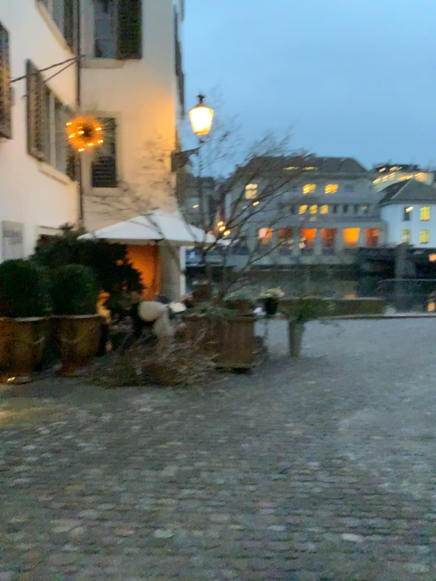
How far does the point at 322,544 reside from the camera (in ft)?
7.63

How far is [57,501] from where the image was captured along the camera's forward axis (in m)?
2.65

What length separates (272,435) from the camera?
391 cm

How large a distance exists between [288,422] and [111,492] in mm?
1934

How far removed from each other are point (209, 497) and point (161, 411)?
178cm

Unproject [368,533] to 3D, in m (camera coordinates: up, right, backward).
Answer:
(-1.27, 0.77, -2.46)

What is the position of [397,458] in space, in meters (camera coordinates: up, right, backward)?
(-1.26, 1.30, -3.48)

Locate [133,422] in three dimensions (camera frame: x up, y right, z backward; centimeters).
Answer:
(-118, -71, -413)

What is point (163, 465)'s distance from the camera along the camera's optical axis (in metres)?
3.23

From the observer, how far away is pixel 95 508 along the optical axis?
8.52 feet

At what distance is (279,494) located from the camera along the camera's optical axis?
2857mm

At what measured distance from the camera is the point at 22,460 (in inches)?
126

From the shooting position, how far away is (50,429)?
386 centimetres

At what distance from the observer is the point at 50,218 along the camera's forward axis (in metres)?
2.82
